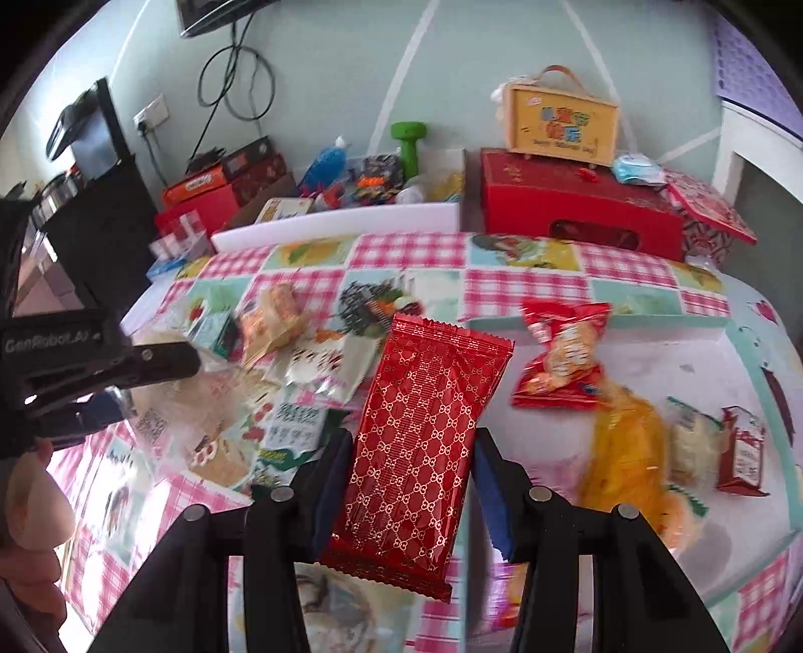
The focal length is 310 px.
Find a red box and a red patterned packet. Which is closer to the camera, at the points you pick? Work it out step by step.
Red box: pixel (536, 196), depth ≈ 35.0 cm
Red patterned packet: pixel (439, 375), depth ≈ 12.8 cm
Compare the depths: 12.8 < 35.0
Closer to the camera: red patterned packet
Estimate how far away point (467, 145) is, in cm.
51.5
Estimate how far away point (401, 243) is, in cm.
32.5
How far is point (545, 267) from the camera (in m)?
0.275
